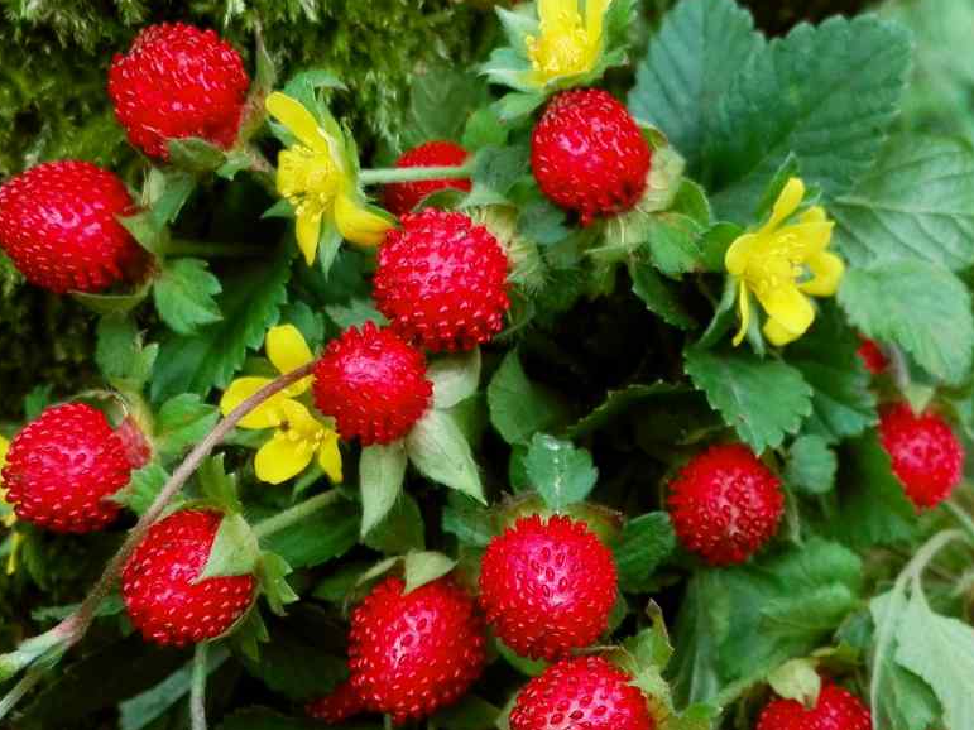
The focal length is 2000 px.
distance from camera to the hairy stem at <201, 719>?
Roughly 16.3 centimeters.
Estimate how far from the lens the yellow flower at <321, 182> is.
Roughly 16.5 centimeters.
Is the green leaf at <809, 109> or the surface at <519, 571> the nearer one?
The surface at <519, 571>.
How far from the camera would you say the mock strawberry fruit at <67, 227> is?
Roughly 16.6 centimeters.
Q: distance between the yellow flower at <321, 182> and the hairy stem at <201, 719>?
Roughly 4.5 centimeters.
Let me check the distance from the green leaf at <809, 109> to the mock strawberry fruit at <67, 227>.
Roughly 6.8 centimeters.
